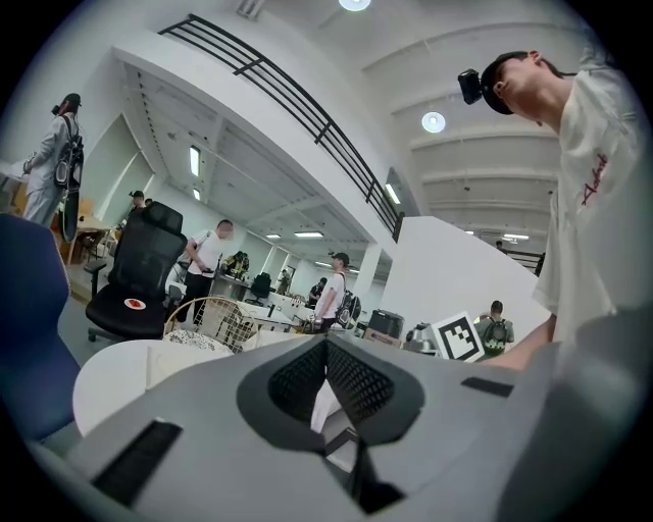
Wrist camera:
How far would I have to move to get from the surface at <292, 248> to the surface at <436, 283> in a straight line?

Around 437 centimeters

What's the range from the camera to the surface at <341, 147>?

Around 237 centimeters

Of the surface at <409, 163> and the surface at <468, 267>, which has the smaller depth?

The surface at <468, 267>

